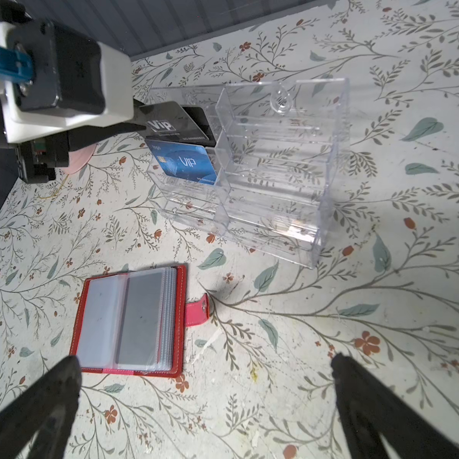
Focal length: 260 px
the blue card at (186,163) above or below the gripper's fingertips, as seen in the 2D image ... Above.
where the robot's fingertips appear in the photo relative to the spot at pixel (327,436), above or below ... Above.
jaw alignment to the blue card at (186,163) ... Left 0.028 m, up 0.021 m.
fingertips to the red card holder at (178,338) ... 0.173 m.
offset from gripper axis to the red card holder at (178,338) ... Left 0.034 m, down 0.120 m.
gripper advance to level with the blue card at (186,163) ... 0.207 m.
